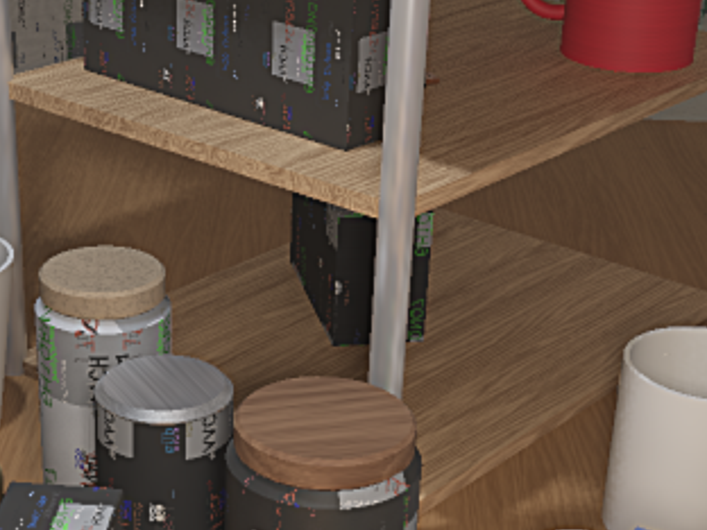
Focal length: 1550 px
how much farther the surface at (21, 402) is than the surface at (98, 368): 0.205 metres
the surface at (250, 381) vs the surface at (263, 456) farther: the surface at (250, 381)
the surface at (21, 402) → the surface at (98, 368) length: 0.224 metres
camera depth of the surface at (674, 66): 0.993 metres
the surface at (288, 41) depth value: 0.828 metres
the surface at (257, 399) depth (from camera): 0.668 metres
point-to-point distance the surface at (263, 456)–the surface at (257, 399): 0.042 metres
